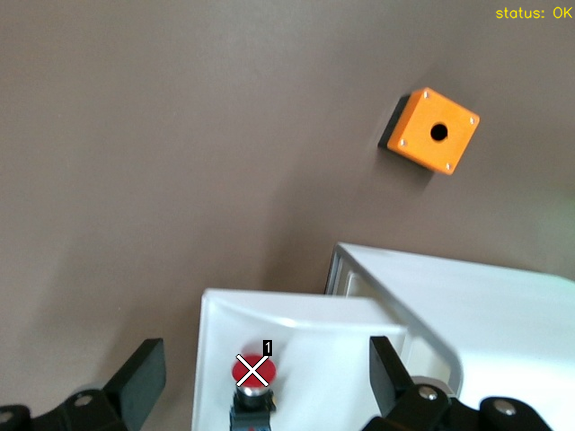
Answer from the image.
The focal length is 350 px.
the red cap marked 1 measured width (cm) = 3.7
